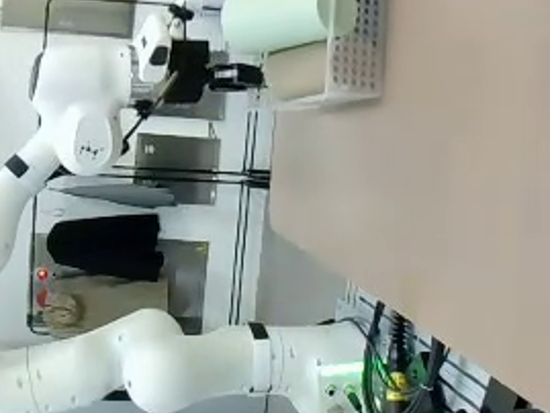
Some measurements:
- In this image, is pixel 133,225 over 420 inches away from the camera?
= No.
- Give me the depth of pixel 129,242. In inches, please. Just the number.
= 169.4
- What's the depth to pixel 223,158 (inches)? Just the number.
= 180.8
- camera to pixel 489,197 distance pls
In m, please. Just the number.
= 0.592
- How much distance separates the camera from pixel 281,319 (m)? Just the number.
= 4.195
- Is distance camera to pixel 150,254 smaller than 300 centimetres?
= No.
